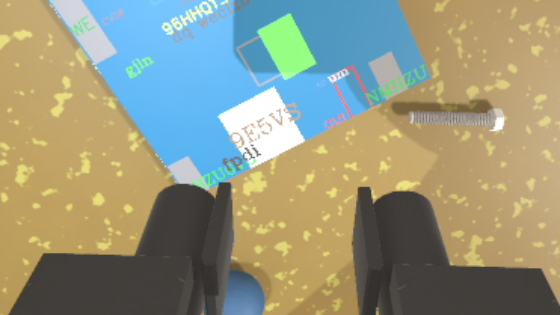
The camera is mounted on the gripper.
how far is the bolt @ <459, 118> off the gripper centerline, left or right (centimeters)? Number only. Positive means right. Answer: +9.3
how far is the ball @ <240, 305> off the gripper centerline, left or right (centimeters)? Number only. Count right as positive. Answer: -3.5
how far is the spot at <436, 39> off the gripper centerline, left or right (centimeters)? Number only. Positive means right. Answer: +7.7
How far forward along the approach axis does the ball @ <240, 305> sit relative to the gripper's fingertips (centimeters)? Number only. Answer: 13.1
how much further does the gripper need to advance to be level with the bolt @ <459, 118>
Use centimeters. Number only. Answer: 18.6
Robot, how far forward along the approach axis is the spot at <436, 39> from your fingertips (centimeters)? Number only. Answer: 20.1
